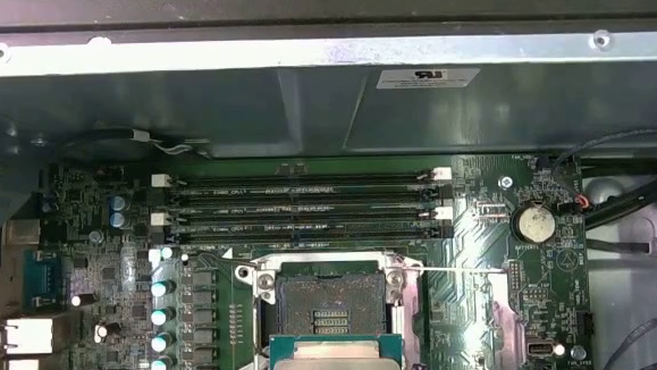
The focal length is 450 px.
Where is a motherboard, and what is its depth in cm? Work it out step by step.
Position in the image: (178, 262)
Edges: (23, 315), (588, 292)
Apparent span = sqrt((588 - 23)^2 + (315 - 292)^2) = 565 px
True span ≈ 30.0 cm
Depth = focal length * true span / apparent span = 450 * 30.0 / 565 = 23.9 cm
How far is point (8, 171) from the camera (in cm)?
18.7
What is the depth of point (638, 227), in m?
0.267
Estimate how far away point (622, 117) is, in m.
0.188
